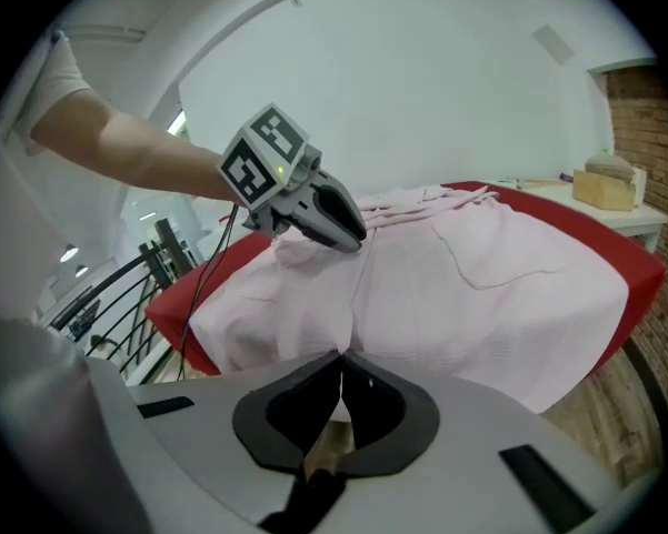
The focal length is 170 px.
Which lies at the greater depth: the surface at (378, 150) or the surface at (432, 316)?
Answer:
The surface at (378, 150)
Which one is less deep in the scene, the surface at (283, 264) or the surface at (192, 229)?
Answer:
The surface at (283, 264)
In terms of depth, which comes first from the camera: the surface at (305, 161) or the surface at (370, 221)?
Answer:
The surface at (305, 161)
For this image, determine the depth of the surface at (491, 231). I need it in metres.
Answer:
Approx. 0.174 m
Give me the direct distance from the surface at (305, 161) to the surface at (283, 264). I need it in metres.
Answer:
Approx. 0.143 m
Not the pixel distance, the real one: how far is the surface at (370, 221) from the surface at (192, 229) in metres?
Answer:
Approx. 4.487 m
